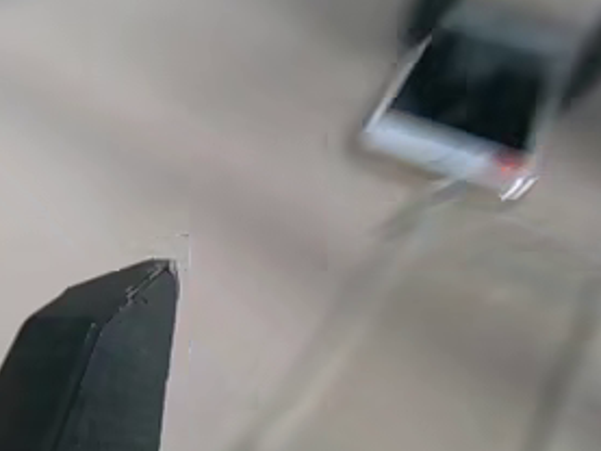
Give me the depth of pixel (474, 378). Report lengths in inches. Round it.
approx. 8 inches
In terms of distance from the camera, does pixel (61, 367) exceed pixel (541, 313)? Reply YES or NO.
NO
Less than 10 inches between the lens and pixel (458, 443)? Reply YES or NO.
YES
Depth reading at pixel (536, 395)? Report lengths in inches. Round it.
approx. 8 inches
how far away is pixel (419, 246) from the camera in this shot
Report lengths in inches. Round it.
approx. 10 inches
